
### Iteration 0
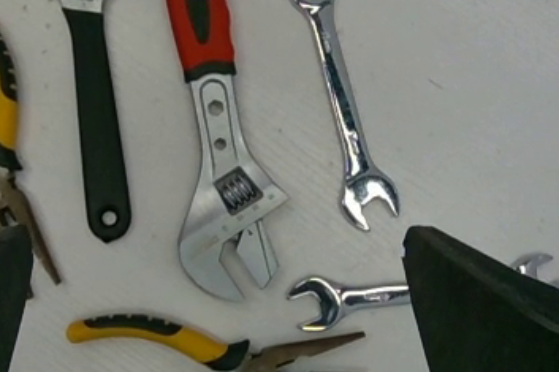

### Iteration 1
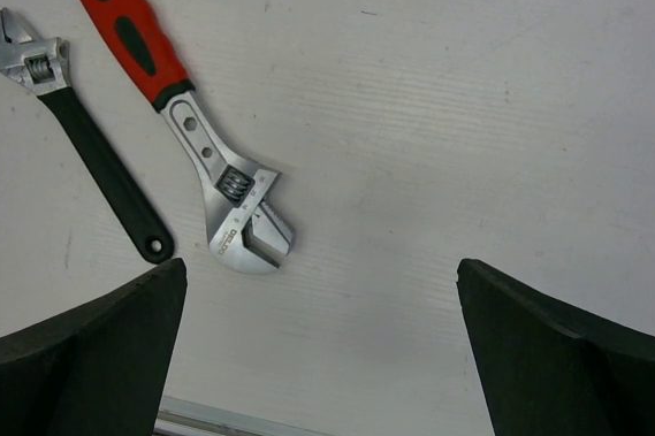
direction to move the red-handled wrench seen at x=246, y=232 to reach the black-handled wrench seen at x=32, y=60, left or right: left
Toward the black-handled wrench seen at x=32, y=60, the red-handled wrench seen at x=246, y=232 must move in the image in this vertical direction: up.
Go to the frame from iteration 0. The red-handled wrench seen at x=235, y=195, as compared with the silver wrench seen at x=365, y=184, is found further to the left in the image.
